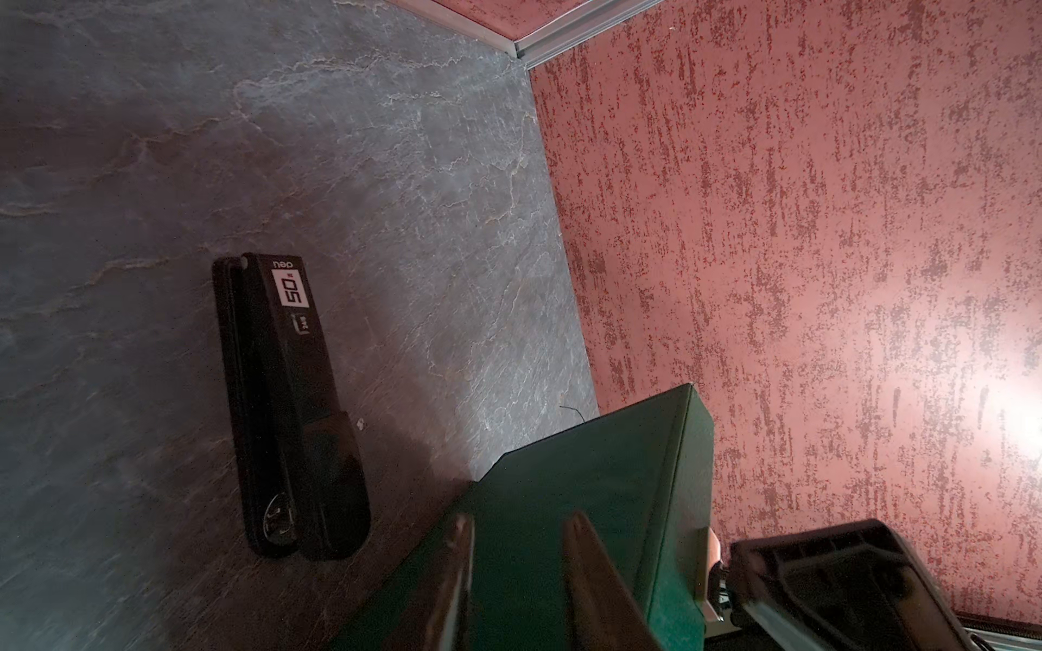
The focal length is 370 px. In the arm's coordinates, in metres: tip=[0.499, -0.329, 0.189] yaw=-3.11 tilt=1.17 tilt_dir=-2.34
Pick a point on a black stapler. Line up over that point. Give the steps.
Black stapler: pixel (302, 480)
Spot straight below the gripper: (216, 476)
Error right in the picture ≈ 0.016 m
Error up in the picture ≈ -0.001 m
Picture right, in the arm's axes = (cos(yaw), sin(yaw)) = (cos(-3.11), sin(-3.11)) = (-1.000, -0.032)
Picture up, in the arm's axes = (-sin(yaw), cos(yaw)) = (0.032, -1.000)
Move = error right · picture right + error up · picture up = 0.016 · (-1.000, -0.032) + (-0.001) · (0.032, -1.000) = (-0.016, 0.000) m
Goal = tip + move = (0.499, -0.329) + (-0.016, 0.000) = (0.483, -0.329) m
Distance to move = √((-0.016)² + 0.000²) = 0.016 m
Lined up before moving (within 0.02 m)? 0.016 < 0.02, so yes
